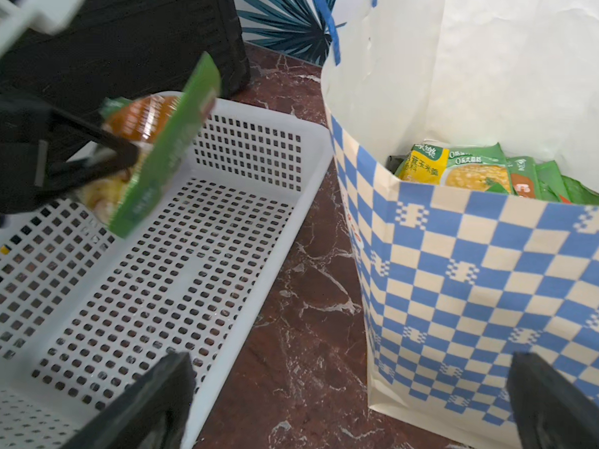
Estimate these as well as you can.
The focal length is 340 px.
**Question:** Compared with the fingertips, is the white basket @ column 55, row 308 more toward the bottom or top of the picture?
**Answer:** top

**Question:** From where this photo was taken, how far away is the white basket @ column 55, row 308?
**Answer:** ~0.345 metres

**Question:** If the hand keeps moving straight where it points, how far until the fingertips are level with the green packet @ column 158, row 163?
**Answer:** ~0.180 metres

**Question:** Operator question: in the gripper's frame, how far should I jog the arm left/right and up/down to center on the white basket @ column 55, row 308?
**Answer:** left: 0.303 metres; down: 0.178 metres

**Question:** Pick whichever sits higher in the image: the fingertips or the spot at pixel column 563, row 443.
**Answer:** the fingertips

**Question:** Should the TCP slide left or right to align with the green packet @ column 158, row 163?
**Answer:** left

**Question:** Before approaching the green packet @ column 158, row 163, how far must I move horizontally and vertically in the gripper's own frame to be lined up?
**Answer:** left: 0.153 metres; down: 0.021 metres

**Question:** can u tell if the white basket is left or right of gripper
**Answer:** left

